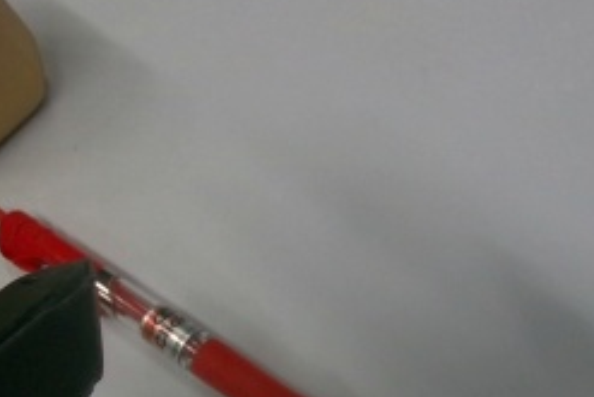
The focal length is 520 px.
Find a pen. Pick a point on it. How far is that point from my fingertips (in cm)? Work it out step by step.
Where the fingertips would meet: pixel (338, 282), depth ≈ 11.2 cm
Pen: pixel (34, 246), depth ≈ 16.5 cm
Ahead = object depth − fingertip depth = 16.5 − 11.2 = 5.3 cm
Right of the fingertips ≈ -9.2 cm
Down from the fingertips ≈ -0.8 cm
Total distance = √(ahead² + right² + down²) = √(5.3² + (-9.2)² + (-0.8)²) = 10.6 cm
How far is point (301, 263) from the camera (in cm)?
16.3
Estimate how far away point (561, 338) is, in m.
0.144
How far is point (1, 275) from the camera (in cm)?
17.2
